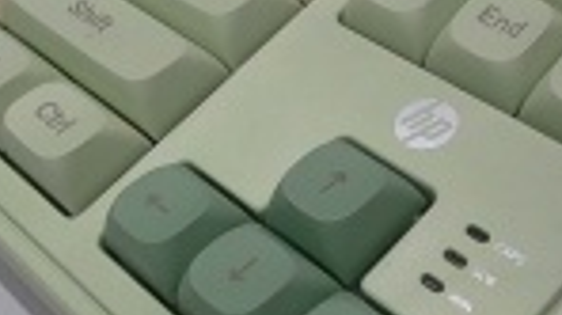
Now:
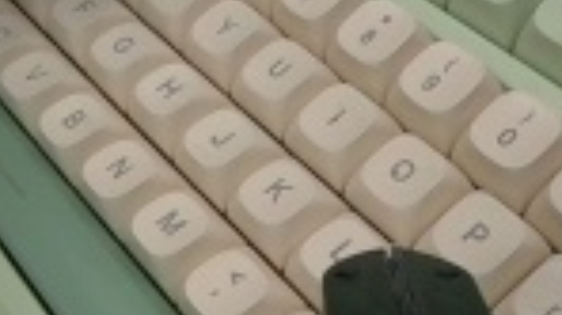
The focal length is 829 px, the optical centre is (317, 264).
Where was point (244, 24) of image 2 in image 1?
out of view
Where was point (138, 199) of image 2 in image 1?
out of view
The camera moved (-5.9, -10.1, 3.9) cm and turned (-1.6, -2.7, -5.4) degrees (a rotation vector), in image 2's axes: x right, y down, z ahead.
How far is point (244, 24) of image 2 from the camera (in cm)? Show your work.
Match in image 1: out of view, so can't triangulate
Depth by eye ≈ 17.9 cm
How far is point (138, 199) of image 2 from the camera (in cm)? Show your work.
Match in image 1: out of view, so can't triangulate
Depth by eye ≈ 16.2 cm
